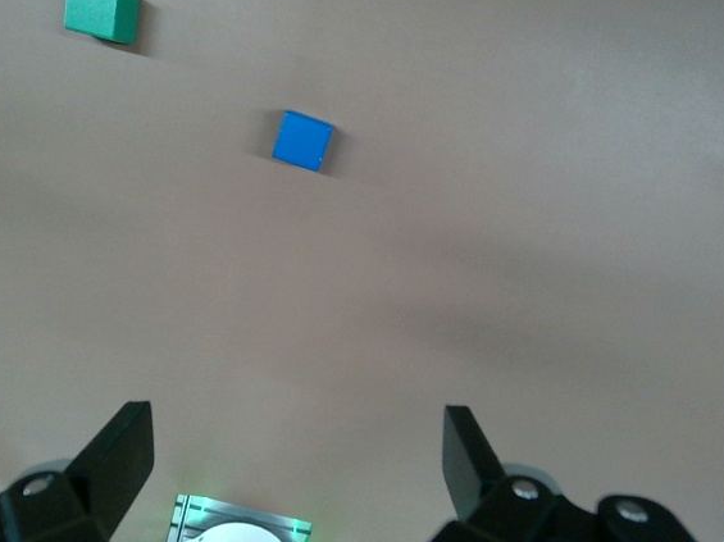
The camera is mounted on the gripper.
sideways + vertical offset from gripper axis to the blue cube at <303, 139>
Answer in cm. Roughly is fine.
Aligning the claw with the blue cube at <303, 139> in gripper coordinates takes 2 cm left and 12 cm up.

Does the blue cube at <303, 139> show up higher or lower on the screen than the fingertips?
The blue cube at <303, 139> is higher in the picture.

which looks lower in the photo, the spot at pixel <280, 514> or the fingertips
The spot at pixel <280, 514> is lower in the photo.

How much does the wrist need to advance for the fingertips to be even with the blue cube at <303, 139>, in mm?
The axial distance from the jaws to the blue cube at <303, 139> is 358 mm.

